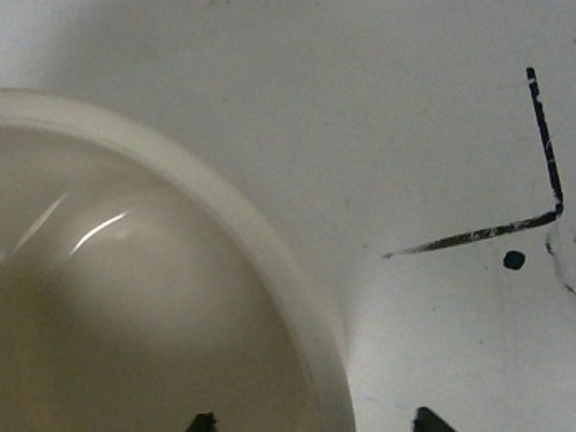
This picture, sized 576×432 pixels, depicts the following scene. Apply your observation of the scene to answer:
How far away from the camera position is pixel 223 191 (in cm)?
8.1

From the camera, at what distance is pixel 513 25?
6.31 inches

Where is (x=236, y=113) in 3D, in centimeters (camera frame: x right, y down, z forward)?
(-1.3, -2.5, 16.6)

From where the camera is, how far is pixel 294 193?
16.4 centimetres

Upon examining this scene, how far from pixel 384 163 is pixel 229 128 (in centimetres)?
3.9

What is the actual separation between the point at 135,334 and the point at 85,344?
0.014 metres

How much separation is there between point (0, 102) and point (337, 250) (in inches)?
3.74

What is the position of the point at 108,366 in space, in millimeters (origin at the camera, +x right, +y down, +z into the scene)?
(-46, 38, 163)

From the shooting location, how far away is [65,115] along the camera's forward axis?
83 mm

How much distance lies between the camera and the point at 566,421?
0.507ft

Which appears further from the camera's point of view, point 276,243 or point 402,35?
point 402,35

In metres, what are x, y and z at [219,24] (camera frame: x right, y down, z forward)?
(-0.017, -0.047, 0.168)

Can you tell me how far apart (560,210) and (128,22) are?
0.114 meters

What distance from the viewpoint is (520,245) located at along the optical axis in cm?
15.8

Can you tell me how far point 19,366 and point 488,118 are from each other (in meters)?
0.127

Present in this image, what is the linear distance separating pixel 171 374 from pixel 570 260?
98 millimetres

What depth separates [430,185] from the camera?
6.31 inches

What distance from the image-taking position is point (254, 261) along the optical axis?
0.079 meters

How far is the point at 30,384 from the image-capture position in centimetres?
15.9

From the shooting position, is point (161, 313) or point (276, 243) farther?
point (161, 313)

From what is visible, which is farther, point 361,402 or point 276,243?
point 361,402
